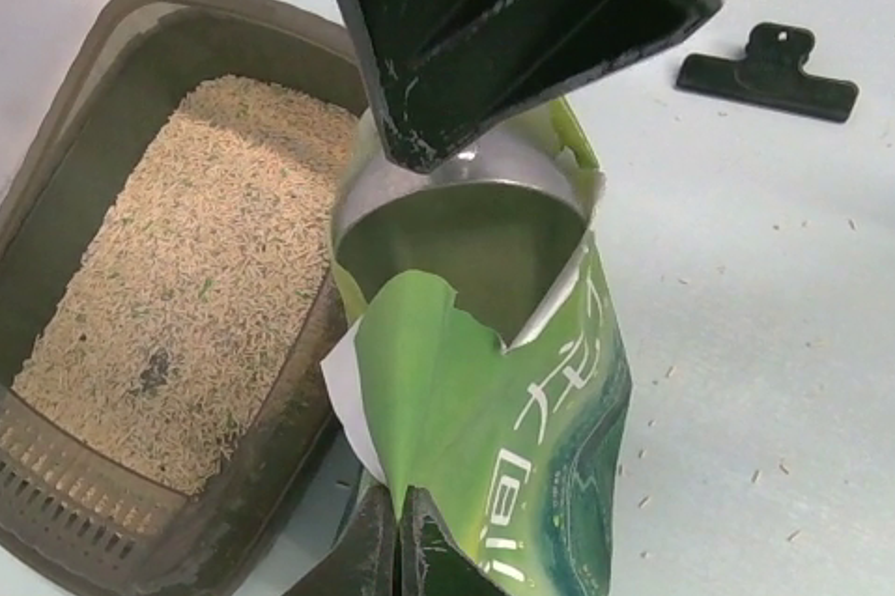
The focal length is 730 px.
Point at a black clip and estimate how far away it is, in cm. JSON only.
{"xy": [770, 81], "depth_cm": 43.6}
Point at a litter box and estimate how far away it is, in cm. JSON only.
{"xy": [152, 553], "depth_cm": 37.9}
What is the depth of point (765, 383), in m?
0.409
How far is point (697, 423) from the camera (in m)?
0.412
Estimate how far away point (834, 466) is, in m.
0.393
